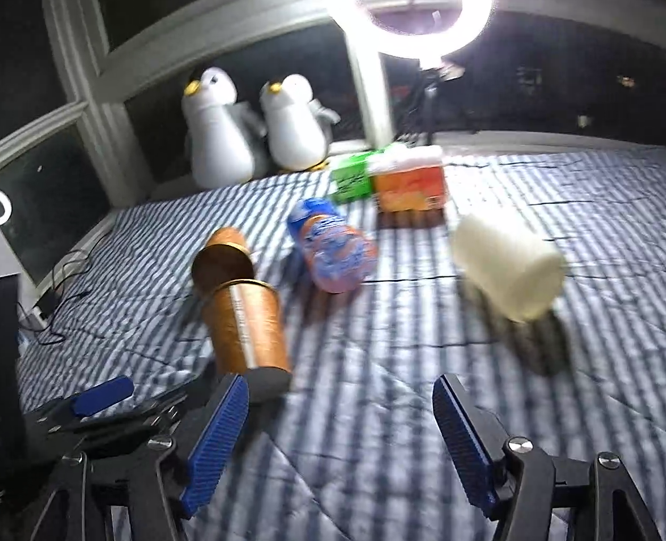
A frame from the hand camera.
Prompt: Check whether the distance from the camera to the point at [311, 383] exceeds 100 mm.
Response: yes

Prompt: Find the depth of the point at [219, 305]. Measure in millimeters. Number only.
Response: 263

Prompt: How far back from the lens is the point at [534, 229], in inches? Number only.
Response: 14.0

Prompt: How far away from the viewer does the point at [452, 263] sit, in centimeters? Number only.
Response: 34.1

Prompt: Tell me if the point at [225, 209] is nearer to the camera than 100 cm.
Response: yes

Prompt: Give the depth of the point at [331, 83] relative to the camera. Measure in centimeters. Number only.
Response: 65.0

